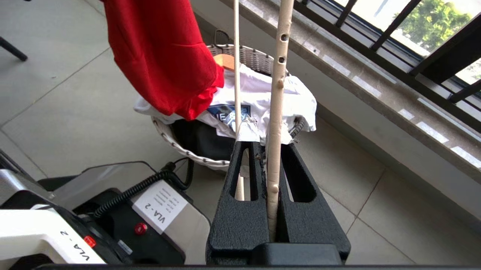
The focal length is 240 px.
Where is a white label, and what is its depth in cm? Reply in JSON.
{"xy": [159, 206], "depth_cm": 60.2}
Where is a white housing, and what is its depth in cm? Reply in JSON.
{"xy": [75, 243], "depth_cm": 35.8}
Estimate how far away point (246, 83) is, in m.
0.655
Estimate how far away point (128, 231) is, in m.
0.587
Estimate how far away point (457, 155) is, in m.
0.694
